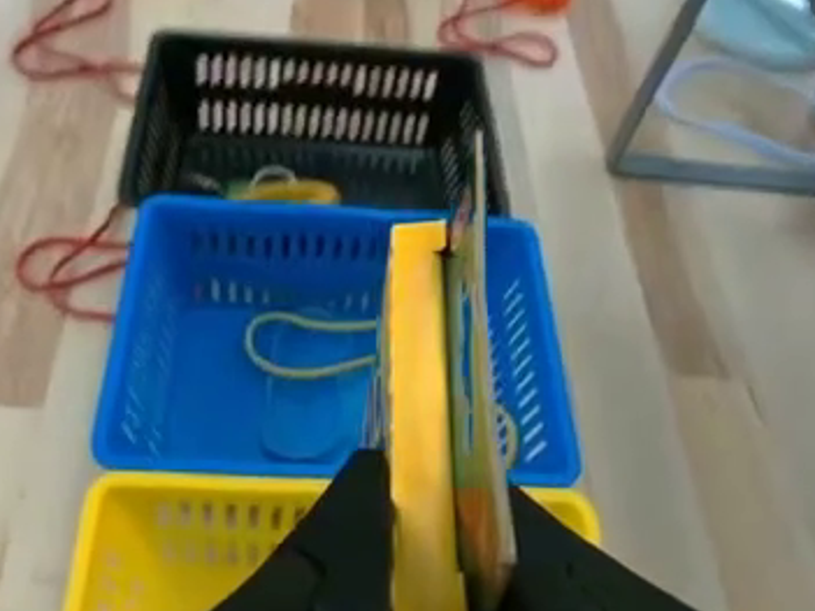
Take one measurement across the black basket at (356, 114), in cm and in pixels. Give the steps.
True size ≈ 15.7 cm
Edge pixels: (135, 117), (492, 128)
Apparent size = √((492 - 135)² + (128 - 117)²) = 357 px
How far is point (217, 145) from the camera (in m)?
0.380
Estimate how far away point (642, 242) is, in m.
0.378
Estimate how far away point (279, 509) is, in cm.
23.1
